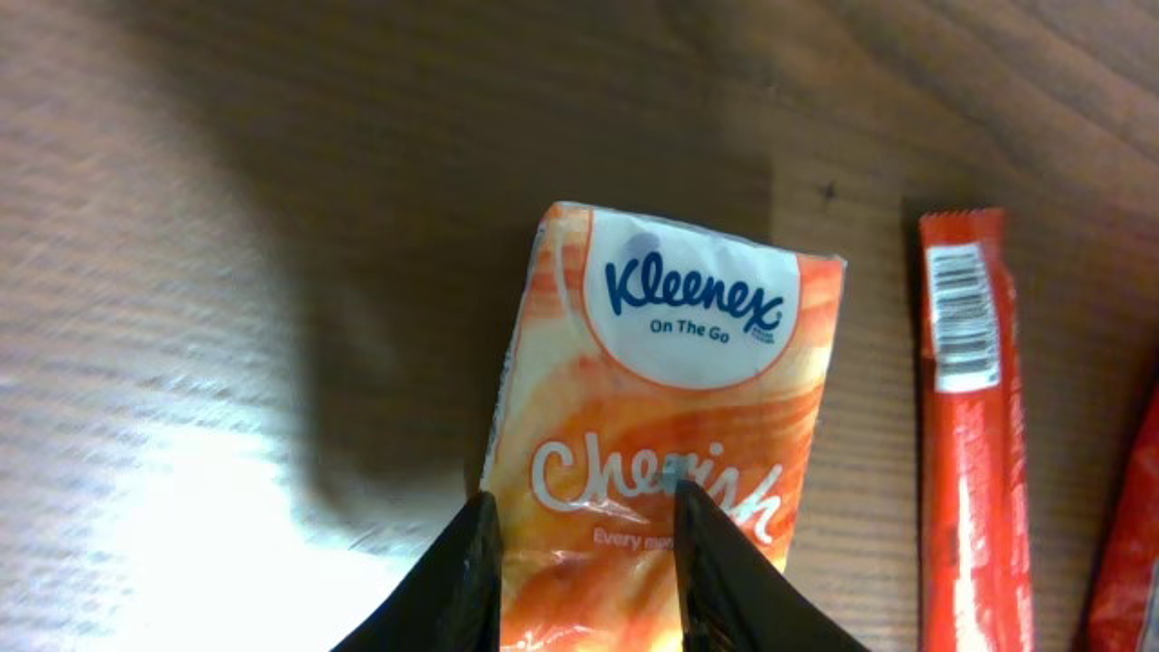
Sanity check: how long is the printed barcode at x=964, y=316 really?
3.2 cm.

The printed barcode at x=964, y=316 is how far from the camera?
13.0 cm.

